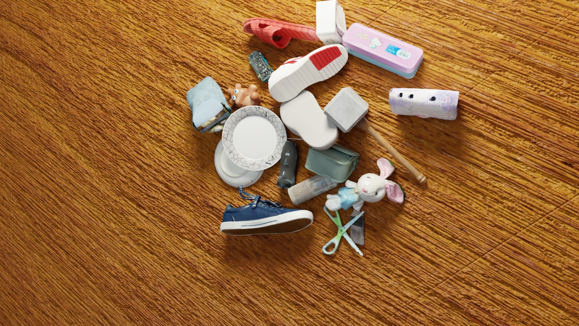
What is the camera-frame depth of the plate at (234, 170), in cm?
127.2
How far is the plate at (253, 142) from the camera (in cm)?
121.1
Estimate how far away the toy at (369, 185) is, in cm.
107.7
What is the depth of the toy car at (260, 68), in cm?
124.5
